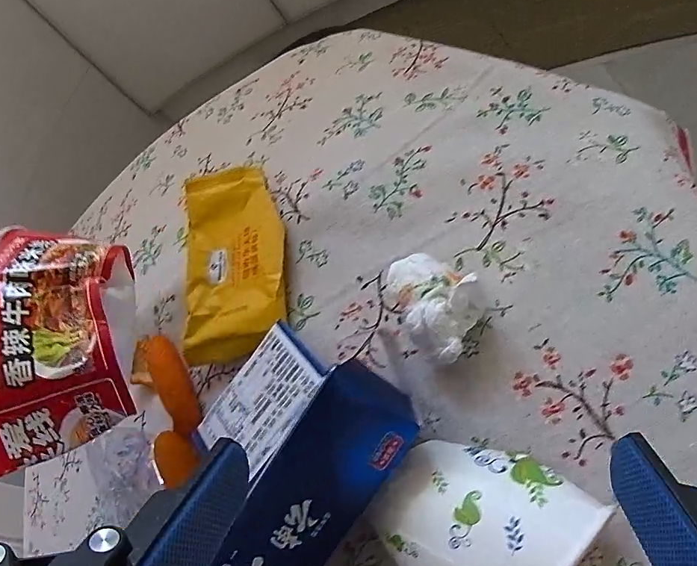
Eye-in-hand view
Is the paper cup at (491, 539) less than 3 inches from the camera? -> No.
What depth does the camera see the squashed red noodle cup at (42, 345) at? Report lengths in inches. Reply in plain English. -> Around 6.5 inches.
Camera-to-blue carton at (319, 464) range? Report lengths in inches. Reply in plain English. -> That's 6.1 inches.
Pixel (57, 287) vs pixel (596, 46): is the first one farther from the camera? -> No.
